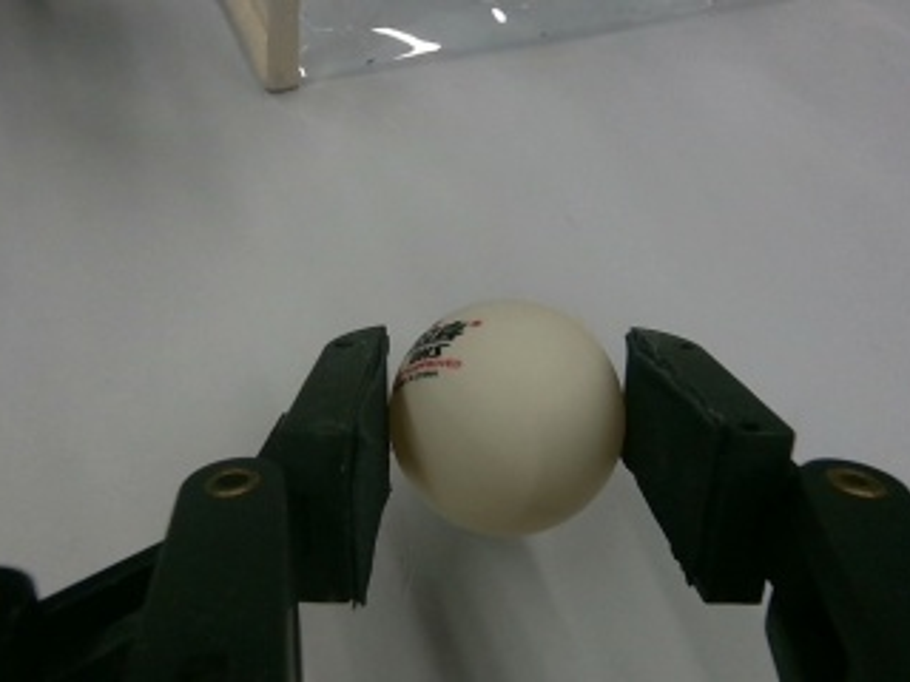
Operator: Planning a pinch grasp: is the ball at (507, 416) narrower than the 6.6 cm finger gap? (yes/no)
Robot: yes
